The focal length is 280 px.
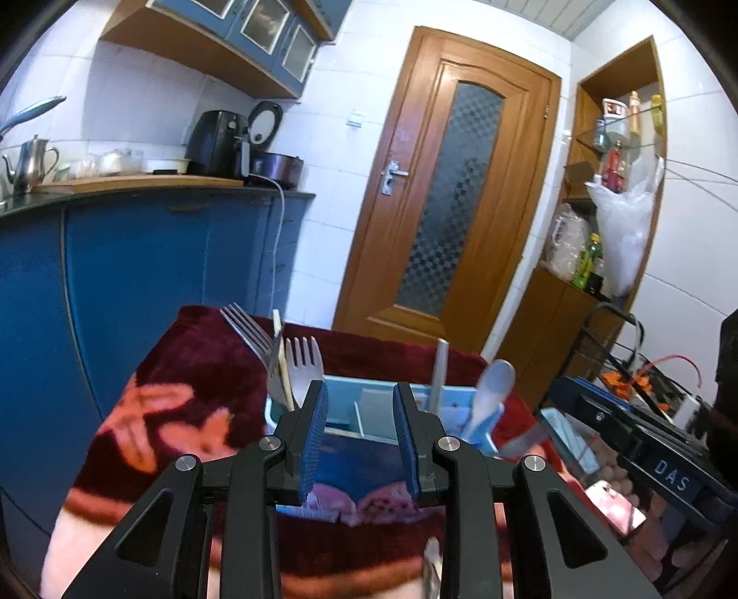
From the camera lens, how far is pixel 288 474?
6.9 centimetres

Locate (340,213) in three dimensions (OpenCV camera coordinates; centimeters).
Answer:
(-11.5, -52.6, 140.7)

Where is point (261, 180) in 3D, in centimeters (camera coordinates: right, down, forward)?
(-41.8, -55.6, 103.3)

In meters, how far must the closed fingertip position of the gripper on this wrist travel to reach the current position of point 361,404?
0.09

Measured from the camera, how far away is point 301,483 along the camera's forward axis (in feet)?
0.22

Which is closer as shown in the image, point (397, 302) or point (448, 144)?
point (448, 144)

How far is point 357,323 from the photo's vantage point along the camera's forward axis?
1575 millimetres

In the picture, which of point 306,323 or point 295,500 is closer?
point 295,500

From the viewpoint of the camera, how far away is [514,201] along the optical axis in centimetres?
120.8

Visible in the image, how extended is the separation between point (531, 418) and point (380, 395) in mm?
326

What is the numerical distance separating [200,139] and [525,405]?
50.03 inches

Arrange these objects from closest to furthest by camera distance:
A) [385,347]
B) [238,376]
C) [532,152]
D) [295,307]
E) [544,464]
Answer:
[544,464] → [238,376] → [385,347] → [532,152] → [295,307]

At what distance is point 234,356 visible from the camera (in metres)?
0.35

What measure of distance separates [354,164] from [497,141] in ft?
2.46

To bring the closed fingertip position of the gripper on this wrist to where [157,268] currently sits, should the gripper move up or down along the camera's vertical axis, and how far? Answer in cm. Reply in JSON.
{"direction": "up", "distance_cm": 15.0}

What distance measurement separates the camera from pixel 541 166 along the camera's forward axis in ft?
3.62

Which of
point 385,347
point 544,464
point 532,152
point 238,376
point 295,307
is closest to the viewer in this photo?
point 544,464

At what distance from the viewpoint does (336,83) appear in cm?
113.8

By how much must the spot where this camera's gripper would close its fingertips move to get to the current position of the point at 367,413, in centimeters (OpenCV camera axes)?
(0.4, 4.4, 9.0)

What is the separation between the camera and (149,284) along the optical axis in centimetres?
55.3

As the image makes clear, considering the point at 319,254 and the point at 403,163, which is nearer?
the point at 403,163

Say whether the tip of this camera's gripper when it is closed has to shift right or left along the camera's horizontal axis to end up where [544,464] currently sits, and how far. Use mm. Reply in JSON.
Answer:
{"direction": "right", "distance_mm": 53}

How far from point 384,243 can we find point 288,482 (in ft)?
4.59

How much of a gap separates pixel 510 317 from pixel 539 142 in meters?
0.97

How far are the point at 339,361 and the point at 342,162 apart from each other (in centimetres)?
122.8

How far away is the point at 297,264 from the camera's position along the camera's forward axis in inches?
60.76

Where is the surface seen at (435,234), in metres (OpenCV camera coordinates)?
(0.360, -0.403, 1.349)
